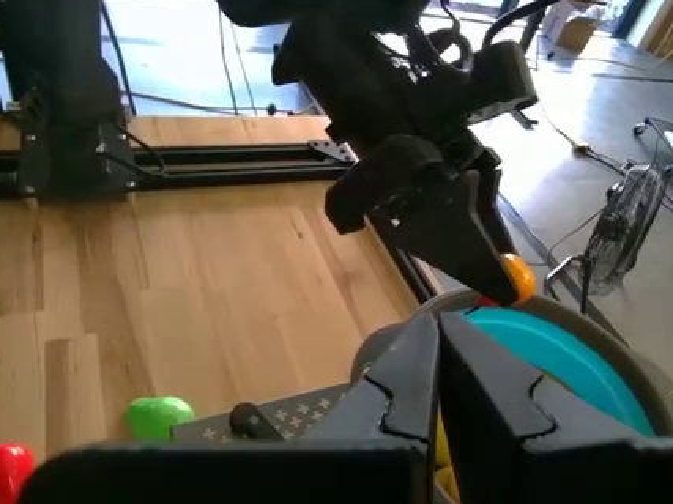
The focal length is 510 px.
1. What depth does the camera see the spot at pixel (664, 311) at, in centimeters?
210.0
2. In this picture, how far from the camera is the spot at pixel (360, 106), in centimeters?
28.7
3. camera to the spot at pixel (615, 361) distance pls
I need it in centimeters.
36.0
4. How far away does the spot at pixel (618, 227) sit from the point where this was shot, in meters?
1.790
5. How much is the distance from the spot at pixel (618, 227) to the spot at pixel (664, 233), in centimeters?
105.5
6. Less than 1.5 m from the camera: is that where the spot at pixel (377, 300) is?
yes
